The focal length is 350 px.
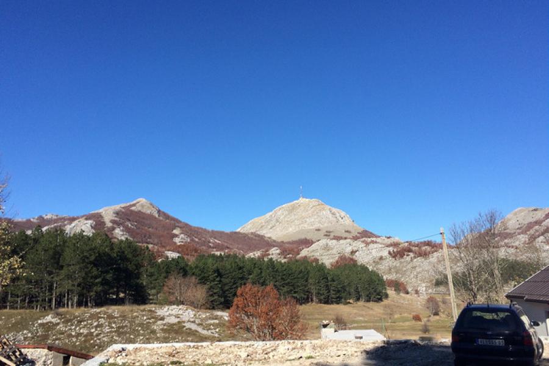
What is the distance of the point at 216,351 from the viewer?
1258 cm

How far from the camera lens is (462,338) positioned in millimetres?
8375

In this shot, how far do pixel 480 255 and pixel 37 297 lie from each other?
200 feet

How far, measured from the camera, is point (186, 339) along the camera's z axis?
35.1m

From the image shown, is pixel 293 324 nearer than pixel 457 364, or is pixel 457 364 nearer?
pixel 457 364

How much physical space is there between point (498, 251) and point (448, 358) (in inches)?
1469

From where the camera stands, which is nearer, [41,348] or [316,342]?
[316,342]

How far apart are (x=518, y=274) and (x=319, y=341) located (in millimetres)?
51007

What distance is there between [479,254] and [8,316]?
57.9m

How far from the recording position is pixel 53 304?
5203cm

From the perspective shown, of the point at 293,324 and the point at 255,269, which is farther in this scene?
the point at 255,269

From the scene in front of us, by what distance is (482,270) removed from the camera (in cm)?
4053

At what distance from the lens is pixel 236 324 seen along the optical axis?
3108 cm

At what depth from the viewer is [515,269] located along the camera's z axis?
53.0 m

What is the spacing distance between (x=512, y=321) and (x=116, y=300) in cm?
6471

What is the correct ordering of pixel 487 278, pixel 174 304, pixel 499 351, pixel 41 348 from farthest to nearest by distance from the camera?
pixel 174 304, pixel 487 278, pixel 41 348, pixel 499 351

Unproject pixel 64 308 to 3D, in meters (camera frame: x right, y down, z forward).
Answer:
(-31.01, 18.55, 52.22)

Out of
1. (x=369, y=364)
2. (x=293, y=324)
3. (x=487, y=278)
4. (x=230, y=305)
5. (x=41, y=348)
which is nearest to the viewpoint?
(x=369, y=364)

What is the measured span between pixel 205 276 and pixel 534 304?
5374 cm

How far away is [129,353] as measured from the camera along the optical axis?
475 inches

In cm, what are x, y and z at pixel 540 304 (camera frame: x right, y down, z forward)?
(1598, 727, 2117)

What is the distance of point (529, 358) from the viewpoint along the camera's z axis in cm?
786

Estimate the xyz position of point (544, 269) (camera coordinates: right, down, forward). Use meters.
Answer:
(18.92, 6.09, 24.73)
